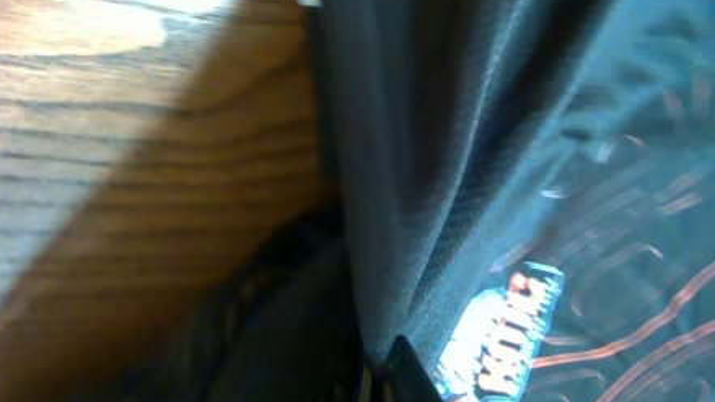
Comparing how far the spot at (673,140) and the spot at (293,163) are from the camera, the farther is the spot at (673,140).
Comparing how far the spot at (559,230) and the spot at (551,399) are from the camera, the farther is the spot at (551,399).
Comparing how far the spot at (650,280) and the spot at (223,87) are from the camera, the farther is the spot at (650,280).
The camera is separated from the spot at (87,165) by 0.144 metres.
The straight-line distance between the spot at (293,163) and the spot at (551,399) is 0.180 metres.
